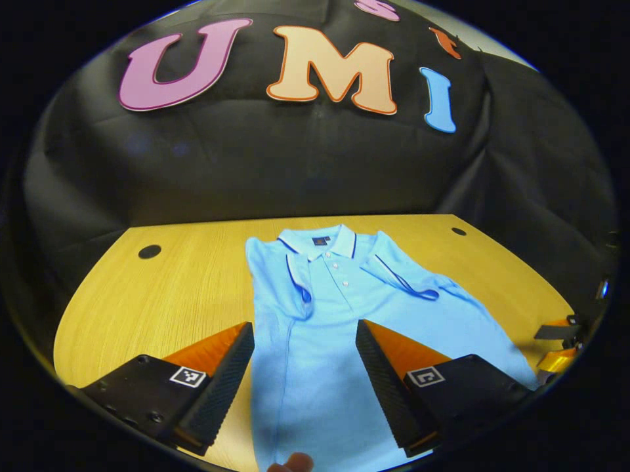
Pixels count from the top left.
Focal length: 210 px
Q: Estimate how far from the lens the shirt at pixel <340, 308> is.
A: About 10.4in.
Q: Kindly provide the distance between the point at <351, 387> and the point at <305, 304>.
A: About 5.5in.
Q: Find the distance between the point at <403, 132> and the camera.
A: About 18.2in.
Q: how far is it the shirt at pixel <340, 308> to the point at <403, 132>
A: About 20.1in.
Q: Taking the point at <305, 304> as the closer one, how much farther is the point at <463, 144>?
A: About 10.1in.
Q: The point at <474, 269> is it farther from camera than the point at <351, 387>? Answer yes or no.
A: Yes.
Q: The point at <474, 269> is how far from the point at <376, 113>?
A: About 18.6in.
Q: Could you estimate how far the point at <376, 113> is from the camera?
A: About 16.5in.
